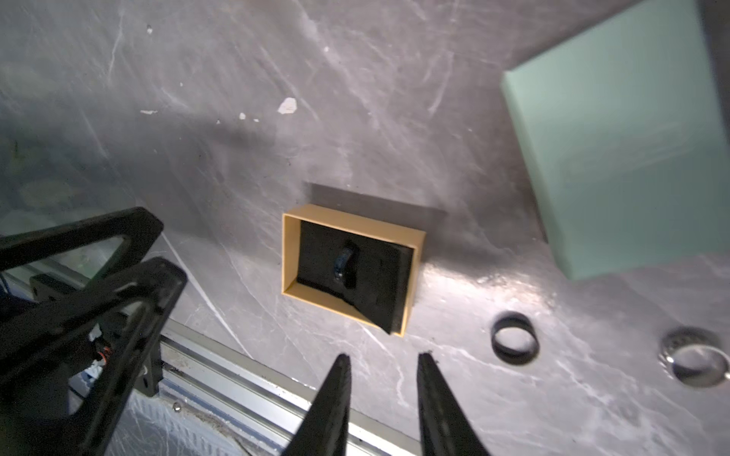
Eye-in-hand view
### distance left right from fingers to the tan box at [340, 220] in cm?
left 2.0

### Is the gripper going to be short of the tan box at [340, 220] even after moving 4 cm in the direction it points? (yes/no)
yes

### What up/down adjustment of the end effector, in its own frame, centers it on the tan box at [340, 220] in cm?
up 2.4

